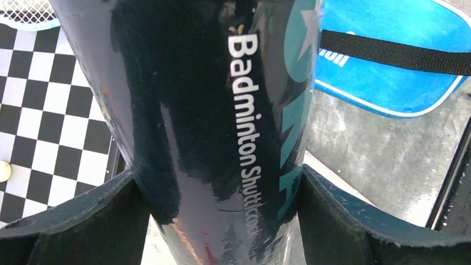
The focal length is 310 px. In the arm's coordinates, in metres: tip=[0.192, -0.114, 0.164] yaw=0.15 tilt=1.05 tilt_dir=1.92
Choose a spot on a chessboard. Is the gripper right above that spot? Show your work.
Chessboard: pixel (14, 67)
Spot straight below the gripper: (226, 169)
Offset right in the image ≈ -0.341 m
Offset up in the image ≈ 0.127 m
Image right, in the arm's axes = (cos(yaw), sin(yaw)) = (cos(0.15), sin(0.15)) = (0.989, 0.149)
Image up, in the arm's axes = (-sin(yaw), cos(yaw)) = (-0.149, 0.989)
Move = offset right × image right + offset up × image up = -0.341 × (0.989, 0.149) + 0.127 × (-0.149, 0.989) = (-0.356, 0.075) m
Goal = tip + move = (0.192, -0.114) + (-0.356, 0.075) = (-0.164, -0.039) m
Distance to move = √((-0.356)² + 0.075²) = 0.364 m
Lined up (within 0.02 m)? 0.364 ≥ 0.02, so no
